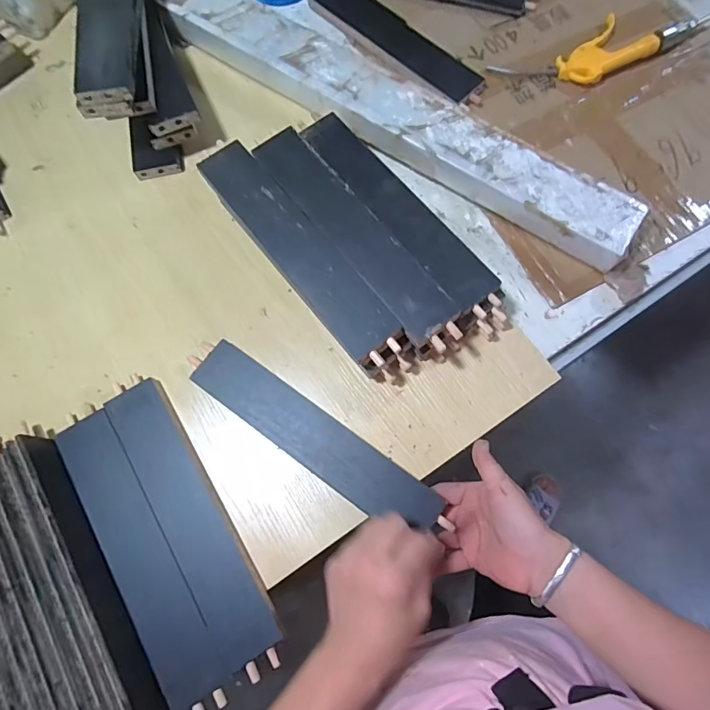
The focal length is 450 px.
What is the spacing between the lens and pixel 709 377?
4.140 feet

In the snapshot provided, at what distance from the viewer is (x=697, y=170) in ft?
1.76

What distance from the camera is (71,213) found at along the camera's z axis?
22.67 inches

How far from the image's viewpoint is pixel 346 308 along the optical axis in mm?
436

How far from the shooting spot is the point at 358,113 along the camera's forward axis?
54.4 centimetres

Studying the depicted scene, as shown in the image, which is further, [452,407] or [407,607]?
[452,407]

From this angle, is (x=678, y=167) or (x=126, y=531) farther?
(x=678, y=167)

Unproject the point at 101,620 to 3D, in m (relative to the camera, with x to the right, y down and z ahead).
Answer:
(-0.210, 0.223, 0.379)

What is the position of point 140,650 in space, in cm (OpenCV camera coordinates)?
(-18.8, 26.2, 39.8)

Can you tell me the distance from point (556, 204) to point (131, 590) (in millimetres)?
583

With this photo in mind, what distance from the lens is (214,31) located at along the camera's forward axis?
23.67 inches

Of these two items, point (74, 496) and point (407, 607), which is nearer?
point (407, 607)

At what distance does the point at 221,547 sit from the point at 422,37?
2.261ft

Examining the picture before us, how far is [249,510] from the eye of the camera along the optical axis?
0.44 metres

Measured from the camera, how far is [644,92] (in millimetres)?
581

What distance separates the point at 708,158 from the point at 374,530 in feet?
1.97

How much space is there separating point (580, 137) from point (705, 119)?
0.16m

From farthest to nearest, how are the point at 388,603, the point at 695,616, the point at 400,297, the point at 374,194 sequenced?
the point at 695,616
the point at 374,194
the point at 400,297
the point at 388,603

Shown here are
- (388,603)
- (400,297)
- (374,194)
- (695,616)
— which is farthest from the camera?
(695,616)

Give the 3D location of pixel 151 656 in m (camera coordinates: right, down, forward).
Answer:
(-0.178, 0.266, 0.395)

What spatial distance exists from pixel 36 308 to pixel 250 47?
41.0 cm

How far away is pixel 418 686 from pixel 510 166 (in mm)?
523

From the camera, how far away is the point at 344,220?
1.531 ft
